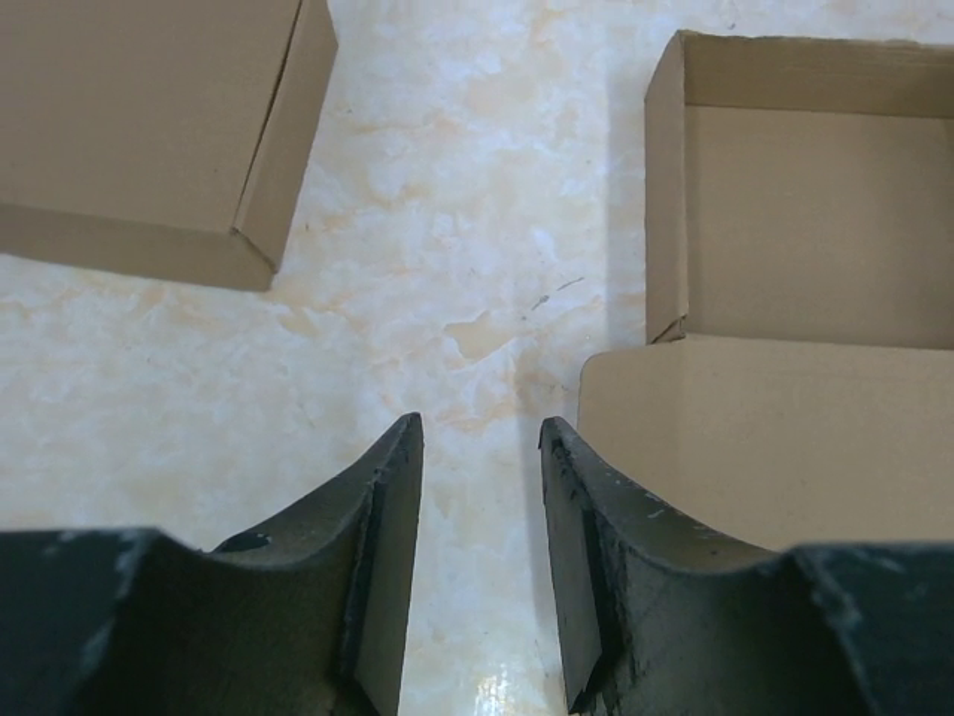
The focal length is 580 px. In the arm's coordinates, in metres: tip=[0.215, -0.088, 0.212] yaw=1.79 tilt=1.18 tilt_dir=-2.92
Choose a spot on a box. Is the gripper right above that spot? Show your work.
Box: pixel (157, 126)
Where the gripper would land: (495, 495)
Offset right in the picture ~ -0.192 m
Offset up in the picture ~ 0.200 m
Picture right, in the arm's axes = (cos(yaw), sin(yaw)) = (cos(1.79), sin(1.79)) = (-0.217, 0.976)
Picture up, in the arm's axes = (-sin(yaw), cos(yaw)) = (-0.976, -0.217)
Move = offset right * picture right + offset up * picture up = -0.192 * (-0.217, 0.976) + 0.200 * (-0.976, -0.217) = (-0.154, -0.231) m
Target = tip + move = (0.215, -0.088) + (-0.154, -0.231) = (0.061, -0.319) m
Distance to move = sqrt((-0.154)**2 + (-0.231)**2) = 0.278 m
Lined up (within 0.02 m)? 0.278 >= 0.02, so no
